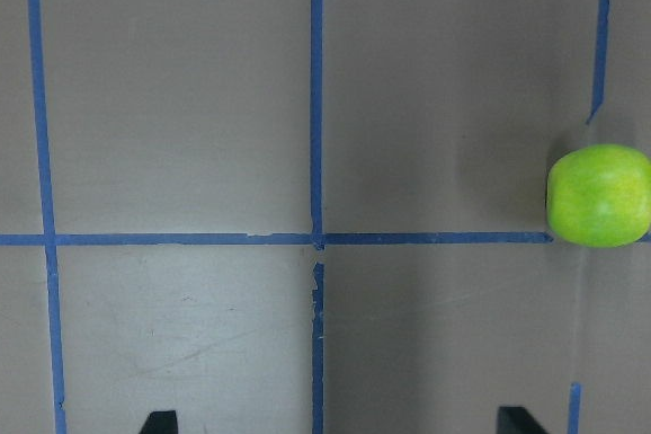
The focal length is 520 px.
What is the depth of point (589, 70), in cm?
44.7
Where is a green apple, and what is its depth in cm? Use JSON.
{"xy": [599, 184], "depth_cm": 39.5}
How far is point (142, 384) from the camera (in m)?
0.486
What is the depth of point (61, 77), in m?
0.450
